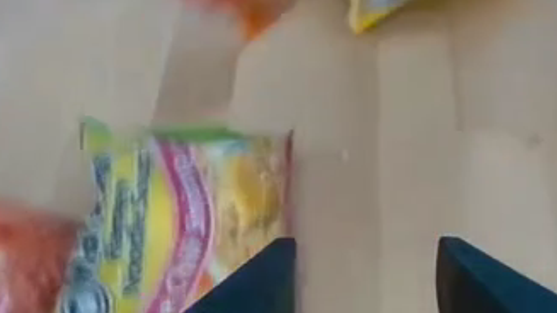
### Along the hand's own axes, what displacement gets it to the green-pink packet at pixel (172, 259)?
A. 3.0 inches to the right / 2.9 inches down / 5.0 inches forward
B. 3.0 inches to the left / 2.9 inches down / 5.0 inches forward
C. 3.0 inches to the right / 2.9 inches up / 5.0 inches forward
D. 3.0 inches to the left / 2.9 inches up / 5.0 inches forward
B

